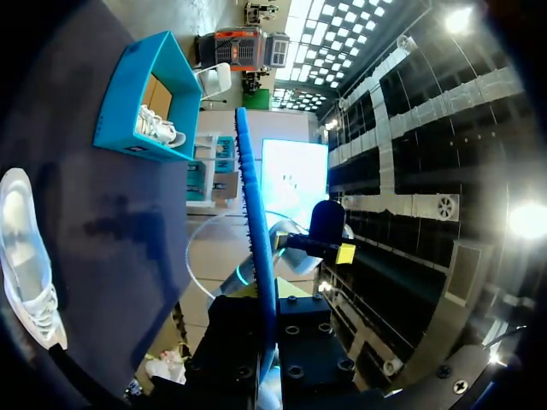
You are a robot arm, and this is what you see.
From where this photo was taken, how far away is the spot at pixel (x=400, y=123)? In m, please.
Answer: About 3.39 metres.
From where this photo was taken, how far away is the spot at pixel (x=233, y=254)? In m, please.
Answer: About 2.10 metres.
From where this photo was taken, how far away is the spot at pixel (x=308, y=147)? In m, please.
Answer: About 1.66 metres.
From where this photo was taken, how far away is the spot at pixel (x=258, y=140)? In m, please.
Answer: About 2.27 metres.
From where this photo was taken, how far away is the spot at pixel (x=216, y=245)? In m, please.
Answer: About 2.11 metres.
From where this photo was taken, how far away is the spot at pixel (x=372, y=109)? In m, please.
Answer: About 4.54 metres.
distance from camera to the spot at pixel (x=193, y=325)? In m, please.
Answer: About 2.05 metres.
